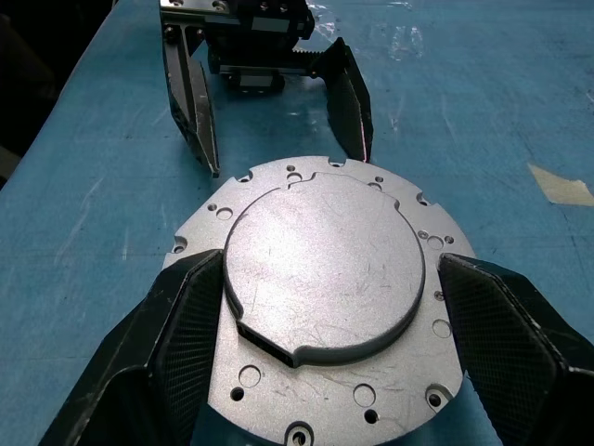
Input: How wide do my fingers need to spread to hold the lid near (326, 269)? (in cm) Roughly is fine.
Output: Around 5 centimetres
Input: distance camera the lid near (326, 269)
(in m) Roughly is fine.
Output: Around 0.10 metres
